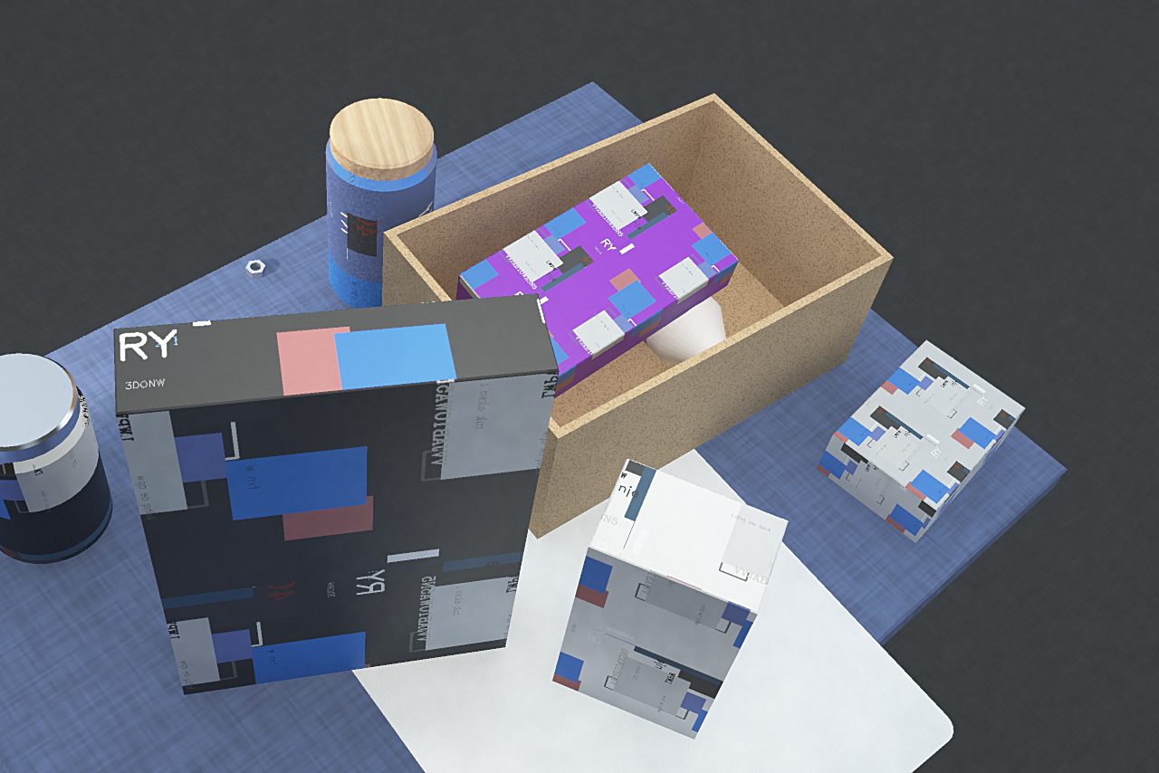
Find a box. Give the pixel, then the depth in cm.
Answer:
(336,481), 65.5 cm

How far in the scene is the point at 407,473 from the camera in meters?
0.664

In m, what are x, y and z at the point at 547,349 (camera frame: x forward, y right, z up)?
(0.629, -0.015, 0.017)

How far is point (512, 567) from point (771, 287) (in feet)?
1.315

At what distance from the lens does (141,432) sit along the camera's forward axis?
59.0cm

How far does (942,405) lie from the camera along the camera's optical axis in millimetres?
966

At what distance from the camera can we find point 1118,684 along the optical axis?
1.621m

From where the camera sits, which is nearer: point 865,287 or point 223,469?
point 223,469

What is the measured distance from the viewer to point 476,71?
2160mm

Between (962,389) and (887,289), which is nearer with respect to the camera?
(962,389)

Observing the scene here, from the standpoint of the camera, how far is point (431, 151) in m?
0.911

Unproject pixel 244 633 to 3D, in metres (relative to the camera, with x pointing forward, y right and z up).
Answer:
(0.758, -0.192, -0.141)

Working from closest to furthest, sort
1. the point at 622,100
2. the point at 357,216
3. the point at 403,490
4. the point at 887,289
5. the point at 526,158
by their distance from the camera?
the point at 403,490, the point at 357,216, the point at 526,158, the point at 887,289, the point at 622,100

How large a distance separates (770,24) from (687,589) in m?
1.820

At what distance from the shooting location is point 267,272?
1016mm

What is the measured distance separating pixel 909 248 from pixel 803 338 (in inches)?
45.72

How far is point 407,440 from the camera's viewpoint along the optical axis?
2.103 ft

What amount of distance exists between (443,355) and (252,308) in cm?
41.9
